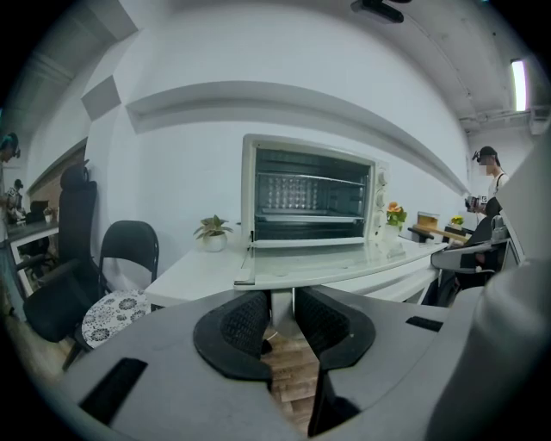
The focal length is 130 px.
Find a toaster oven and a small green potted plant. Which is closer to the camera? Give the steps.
Toaster oven: pixel (306, 193), depth ~ 52.9 cm
Small green potted plant: pixel (211, 230), depth ~ 27.7 cm
Compare the depths: 27.7 < 52.9
Answer: small green potted plant
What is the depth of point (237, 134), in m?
0.639
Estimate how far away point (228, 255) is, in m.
0.290
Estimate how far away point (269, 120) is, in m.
0.651
